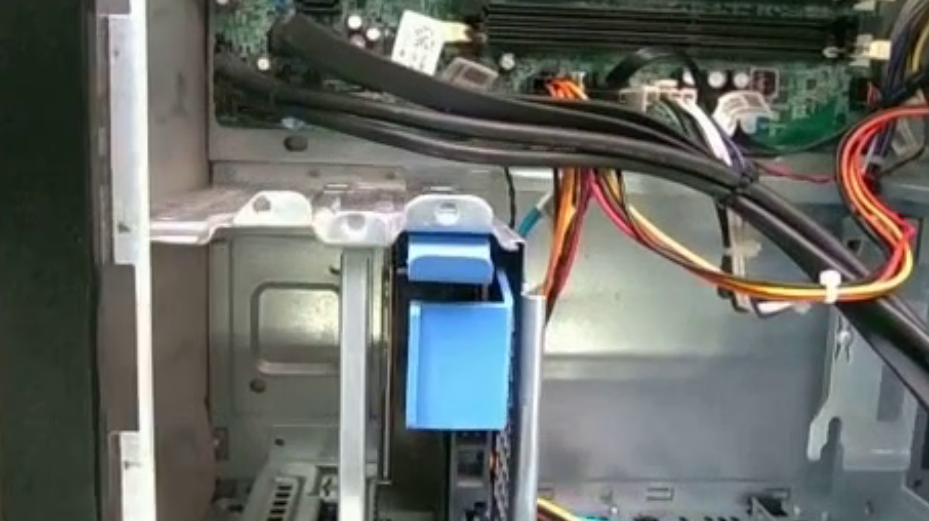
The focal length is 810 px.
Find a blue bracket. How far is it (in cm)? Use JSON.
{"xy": [460, 341], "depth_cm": 16.4}
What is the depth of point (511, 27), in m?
0.29
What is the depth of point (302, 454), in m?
0.32
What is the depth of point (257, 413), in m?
0.32
